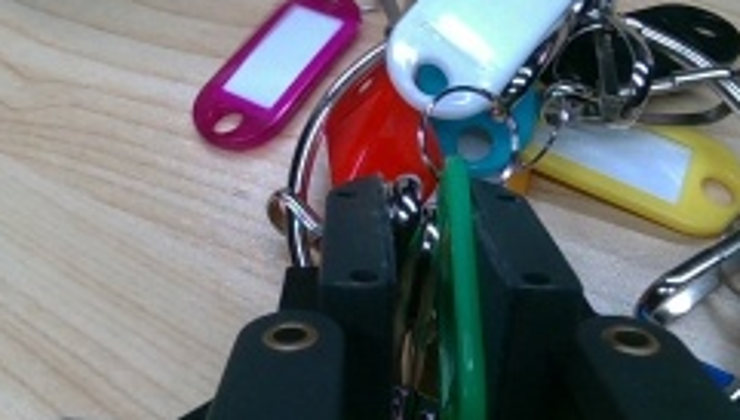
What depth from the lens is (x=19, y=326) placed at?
0.125 meters

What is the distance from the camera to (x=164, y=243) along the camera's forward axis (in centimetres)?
13.1

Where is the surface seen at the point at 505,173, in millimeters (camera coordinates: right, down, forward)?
(24, -7, 119)

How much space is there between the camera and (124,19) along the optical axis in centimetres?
16.2

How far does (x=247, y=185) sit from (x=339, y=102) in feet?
0.085

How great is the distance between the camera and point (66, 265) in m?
0.130

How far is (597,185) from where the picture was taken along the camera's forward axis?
12.6cm

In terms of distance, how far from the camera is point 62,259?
13.1cm

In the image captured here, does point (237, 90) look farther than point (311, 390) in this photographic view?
Yes

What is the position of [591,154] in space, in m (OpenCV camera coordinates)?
(0.042, -0.011, 0.129)

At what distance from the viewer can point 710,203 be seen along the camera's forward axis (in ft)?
0.401

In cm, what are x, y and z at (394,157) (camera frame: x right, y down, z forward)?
(0.4, -0.8, 10.9)

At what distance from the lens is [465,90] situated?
4.63 inches

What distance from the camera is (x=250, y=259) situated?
0.420 feet

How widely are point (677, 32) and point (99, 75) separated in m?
0.127

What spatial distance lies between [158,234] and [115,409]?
1.35 inches

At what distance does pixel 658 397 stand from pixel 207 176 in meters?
0.100

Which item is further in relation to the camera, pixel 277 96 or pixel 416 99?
pixel 277 96

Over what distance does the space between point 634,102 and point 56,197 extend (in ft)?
0.383

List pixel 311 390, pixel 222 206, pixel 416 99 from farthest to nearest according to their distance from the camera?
pixel 222 206 → pixel 416 99 → pixel 311 390

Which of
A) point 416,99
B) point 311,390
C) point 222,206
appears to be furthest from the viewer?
point 222,206

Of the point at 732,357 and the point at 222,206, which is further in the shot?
the point at 222,206

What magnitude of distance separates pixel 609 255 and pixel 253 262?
2.61 inches
